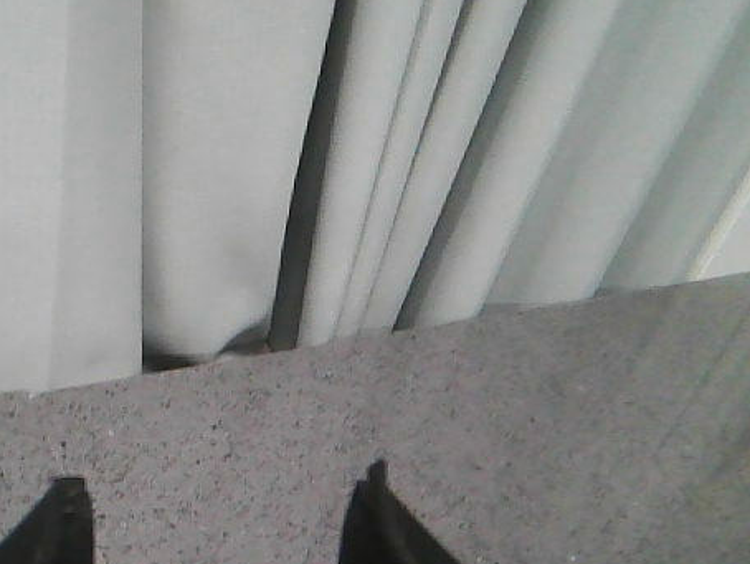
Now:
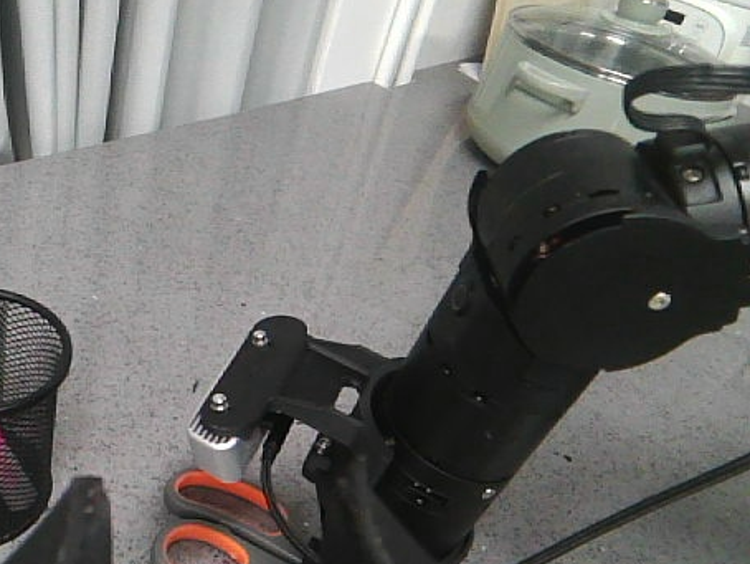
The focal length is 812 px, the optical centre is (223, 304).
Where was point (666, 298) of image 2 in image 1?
moved
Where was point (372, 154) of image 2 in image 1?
out of view
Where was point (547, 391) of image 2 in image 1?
moved
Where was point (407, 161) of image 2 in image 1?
out of view
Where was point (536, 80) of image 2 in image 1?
out of view
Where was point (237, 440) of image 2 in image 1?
out of view
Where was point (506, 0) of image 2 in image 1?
out of view
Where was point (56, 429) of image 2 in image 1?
out of view
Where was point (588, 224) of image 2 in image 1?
out of view
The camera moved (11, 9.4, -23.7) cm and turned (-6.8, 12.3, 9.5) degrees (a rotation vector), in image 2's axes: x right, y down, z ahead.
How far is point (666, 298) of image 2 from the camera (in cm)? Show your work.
In image 1: it moved, so can't triangulate
Depth by eye ~ 22.9 cm
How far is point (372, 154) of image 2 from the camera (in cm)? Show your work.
In image 1: out of view, so can't triangulate
Depth by eye ~ 84.8 cm
